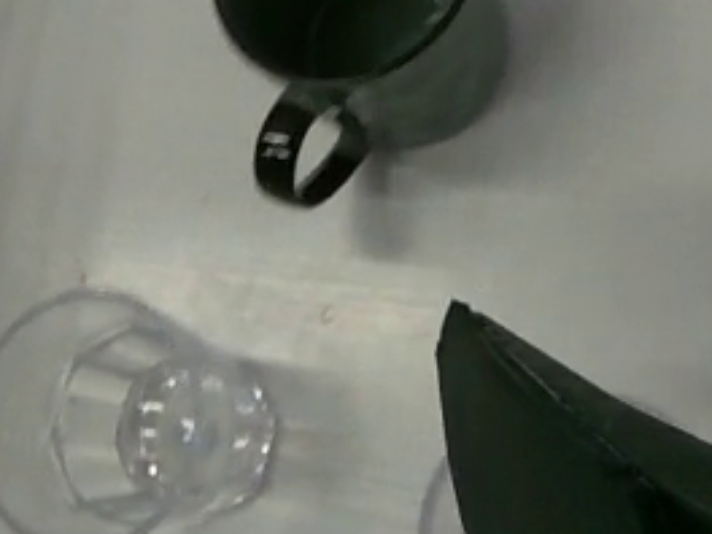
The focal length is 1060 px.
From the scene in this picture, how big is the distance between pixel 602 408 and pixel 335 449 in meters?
0.296

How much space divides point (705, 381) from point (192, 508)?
7.43 inches

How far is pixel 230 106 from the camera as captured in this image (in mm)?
437

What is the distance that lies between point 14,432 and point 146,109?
14.9 centimetres

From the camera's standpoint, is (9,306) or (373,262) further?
(9,306)

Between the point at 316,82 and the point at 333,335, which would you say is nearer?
the point at 316,82

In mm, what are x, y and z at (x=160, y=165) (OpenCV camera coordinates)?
(-83, -43, 441)

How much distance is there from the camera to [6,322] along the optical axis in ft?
1.466

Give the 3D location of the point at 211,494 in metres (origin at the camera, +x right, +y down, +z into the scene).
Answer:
(-0.056, 0.087, 0.408)

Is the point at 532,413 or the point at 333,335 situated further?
the point at 333,335

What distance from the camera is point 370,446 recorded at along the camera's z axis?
39.5 cm

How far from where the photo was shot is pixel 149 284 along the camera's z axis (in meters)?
0.432

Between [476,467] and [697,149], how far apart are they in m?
0.281

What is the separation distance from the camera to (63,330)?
43.8 centimetres

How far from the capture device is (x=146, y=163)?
44.3 cm

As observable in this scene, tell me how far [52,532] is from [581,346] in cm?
21.8

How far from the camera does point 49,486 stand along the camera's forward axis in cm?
42.6

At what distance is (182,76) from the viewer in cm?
44.6

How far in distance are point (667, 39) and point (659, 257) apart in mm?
80

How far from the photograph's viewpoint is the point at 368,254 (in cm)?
41.0

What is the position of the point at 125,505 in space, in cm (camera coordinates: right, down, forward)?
(-9.2, 9.4, 41.6)

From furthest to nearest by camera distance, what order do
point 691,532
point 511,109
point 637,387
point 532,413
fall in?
1. point 511,109
2. point 637,387
3. point 532,413
4. point 691,532

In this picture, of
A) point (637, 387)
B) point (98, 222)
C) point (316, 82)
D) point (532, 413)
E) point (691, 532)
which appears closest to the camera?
point (691, 532)
